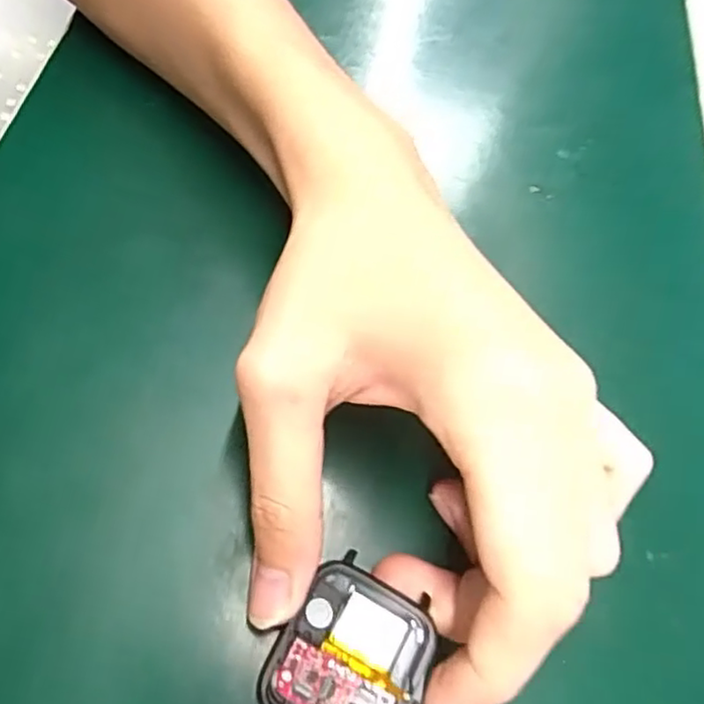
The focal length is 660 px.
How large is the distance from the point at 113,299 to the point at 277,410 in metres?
0.094

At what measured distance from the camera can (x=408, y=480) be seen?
21.5 cm

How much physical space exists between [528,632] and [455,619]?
0.109ft

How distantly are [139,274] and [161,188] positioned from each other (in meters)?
0.040

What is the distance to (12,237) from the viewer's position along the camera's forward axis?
0.233 m

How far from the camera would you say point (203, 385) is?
0.213 meters

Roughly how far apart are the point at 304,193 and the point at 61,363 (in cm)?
10.1

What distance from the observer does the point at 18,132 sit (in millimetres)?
256

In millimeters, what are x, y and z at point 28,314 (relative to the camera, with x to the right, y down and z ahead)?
(-117, -14, 222)

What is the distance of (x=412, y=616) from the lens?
185mm

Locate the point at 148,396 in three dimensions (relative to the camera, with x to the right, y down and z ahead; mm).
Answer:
(-69, 14, 212)

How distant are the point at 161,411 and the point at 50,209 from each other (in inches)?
3.93

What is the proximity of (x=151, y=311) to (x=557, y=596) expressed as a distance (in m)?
0.154

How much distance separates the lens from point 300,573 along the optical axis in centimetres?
17.8

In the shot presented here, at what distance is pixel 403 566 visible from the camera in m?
0.194

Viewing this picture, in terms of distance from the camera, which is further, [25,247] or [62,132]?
[62,132]

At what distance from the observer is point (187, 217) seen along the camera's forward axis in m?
0.245

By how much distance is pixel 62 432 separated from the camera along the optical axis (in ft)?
0.662

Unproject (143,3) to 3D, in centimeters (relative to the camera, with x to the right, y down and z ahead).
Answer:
(-8.3, -13.8, 24.3)
